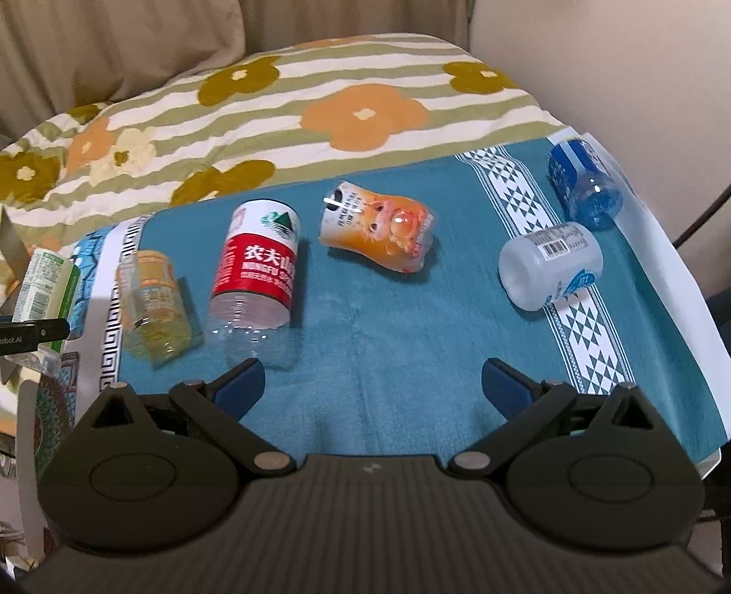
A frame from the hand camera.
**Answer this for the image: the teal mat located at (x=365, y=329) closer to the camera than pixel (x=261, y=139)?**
Yes

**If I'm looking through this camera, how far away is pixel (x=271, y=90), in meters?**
Close to 0.789 meters.

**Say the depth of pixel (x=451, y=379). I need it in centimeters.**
Somewhere near 24.2 centimeters.

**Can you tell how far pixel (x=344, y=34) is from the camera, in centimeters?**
That's 110.1 centimeters.

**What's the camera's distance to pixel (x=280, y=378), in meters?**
Roughly 0.246 meters.

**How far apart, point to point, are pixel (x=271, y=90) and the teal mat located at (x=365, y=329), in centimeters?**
Roughly 80.5 centimeters.

